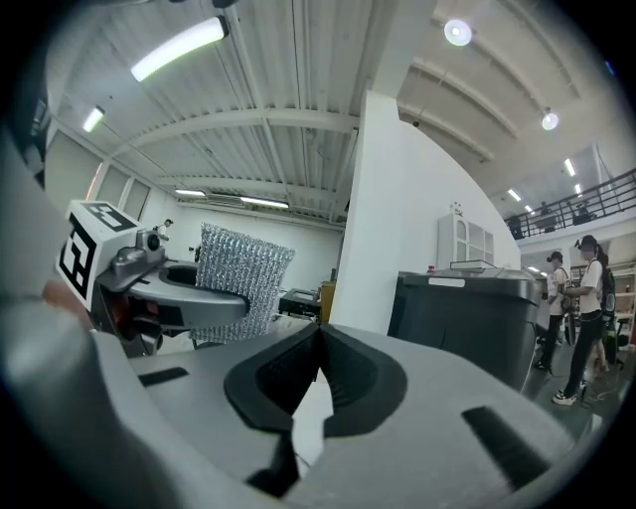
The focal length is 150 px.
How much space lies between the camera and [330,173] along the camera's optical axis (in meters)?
2.418

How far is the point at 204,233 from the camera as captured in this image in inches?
4.18

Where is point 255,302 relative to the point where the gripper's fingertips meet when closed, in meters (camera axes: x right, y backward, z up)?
(-0.057, -0.023, 0.001)

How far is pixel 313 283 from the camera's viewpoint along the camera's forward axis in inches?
159.64

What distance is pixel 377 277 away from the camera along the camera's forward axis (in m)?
0.611

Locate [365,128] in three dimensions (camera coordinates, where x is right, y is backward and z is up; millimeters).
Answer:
(249, -741, 711)

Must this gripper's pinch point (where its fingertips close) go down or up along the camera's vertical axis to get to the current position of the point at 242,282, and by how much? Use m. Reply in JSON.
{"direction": "up", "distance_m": 0.021}

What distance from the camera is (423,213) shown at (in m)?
1.649

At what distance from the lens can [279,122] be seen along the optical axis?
1.294 m

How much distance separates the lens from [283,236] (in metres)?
4.165

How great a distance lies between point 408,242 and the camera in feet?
5.209

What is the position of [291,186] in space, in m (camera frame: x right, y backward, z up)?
(-0.662, -2.958, 1.276)

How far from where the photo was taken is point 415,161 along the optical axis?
1745 mm

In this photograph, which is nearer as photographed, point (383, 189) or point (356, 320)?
point (356, 320)

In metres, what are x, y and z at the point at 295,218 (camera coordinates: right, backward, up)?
(-0.771, -4.071, 0.816)

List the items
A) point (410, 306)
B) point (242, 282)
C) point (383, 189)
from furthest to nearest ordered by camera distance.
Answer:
point (383, 189)
point (410, 306)
point (242, 282)

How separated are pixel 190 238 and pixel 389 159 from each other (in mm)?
5622

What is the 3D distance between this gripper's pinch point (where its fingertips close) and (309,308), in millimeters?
1707

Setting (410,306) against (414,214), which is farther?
(414,214)

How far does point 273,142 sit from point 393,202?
1827mm

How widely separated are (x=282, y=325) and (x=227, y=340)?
1092 mm

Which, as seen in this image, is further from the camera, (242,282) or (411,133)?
(411,133)

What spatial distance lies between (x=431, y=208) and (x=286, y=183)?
2.598 meters

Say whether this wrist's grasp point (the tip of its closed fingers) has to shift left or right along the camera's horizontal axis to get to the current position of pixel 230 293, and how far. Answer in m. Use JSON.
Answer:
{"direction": "left", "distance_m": 0.076}

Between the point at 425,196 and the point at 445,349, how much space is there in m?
1.916

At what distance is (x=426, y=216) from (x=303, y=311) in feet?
6.267

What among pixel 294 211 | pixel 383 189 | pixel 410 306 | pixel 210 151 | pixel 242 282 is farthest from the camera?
pixel 294 211
